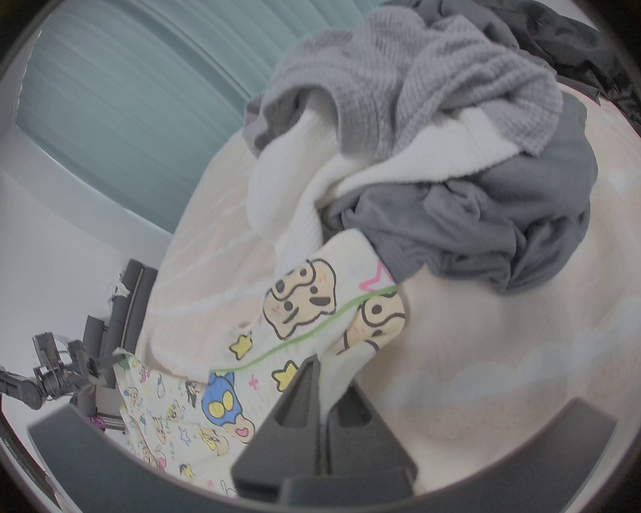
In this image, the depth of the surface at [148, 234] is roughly 147.5 cm.
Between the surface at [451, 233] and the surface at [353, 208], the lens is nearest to the surface at [451, 233].
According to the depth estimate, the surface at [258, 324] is 10.9 cm from the camera.
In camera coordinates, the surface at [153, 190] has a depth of 132.9 cm.
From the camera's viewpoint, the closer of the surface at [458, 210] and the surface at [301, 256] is the surface at [458, 210].
